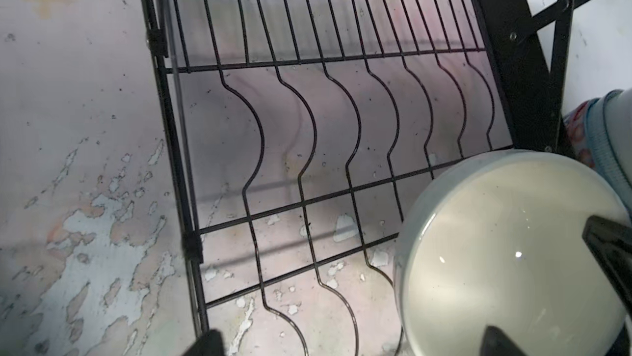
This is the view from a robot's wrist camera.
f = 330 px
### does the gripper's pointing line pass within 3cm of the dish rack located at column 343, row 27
no

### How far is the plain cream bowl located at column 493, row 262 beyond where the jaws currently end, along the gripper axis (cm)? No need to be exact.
Estimated 7cm.

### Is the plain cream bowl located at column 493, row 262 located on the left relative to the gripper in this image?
no

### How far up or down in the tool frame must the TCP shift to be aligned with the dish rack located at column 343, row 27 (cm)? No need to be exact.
The TCP, moving up or down in gripper coordinates to center on the dish rack located at column 343, row 27, needs to go 5cm up.

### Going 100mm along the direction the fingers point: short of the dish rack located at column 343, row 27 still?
yes

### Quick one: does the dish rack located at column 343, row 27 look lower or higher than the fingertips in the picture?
In the picture, the dish rack located at column 343, row 27 appears higher than the fingertips.

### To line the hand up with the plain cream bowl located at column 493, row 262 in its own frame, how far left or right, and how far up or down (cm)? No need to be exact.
The gripper should go 8cm to the right and 4cm down.

